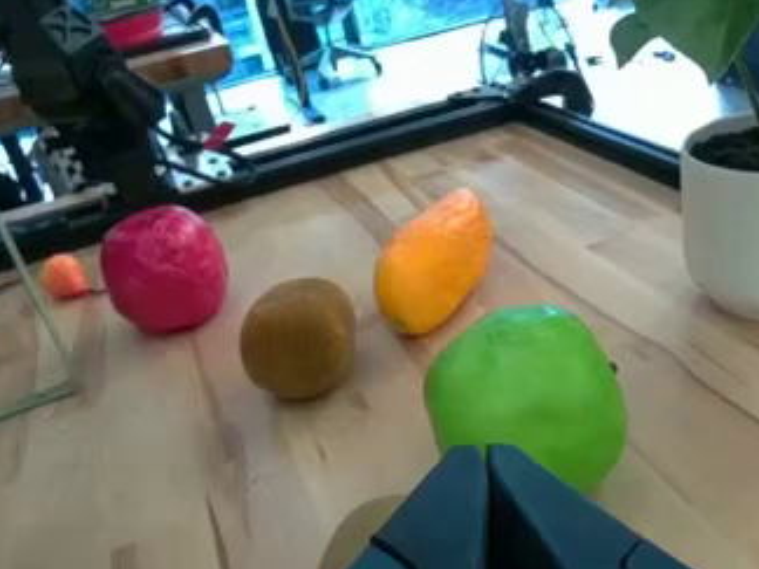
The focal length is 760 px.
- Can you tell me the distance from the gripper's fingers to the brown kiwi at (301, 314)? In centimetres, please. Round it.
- 28 cm.
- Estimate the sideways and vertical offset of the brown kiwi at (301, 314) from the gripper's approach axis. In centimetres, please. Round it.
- Left: 7 cm / down: 6 cm.
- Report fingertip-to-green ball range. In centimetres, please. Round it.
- 16 cm.
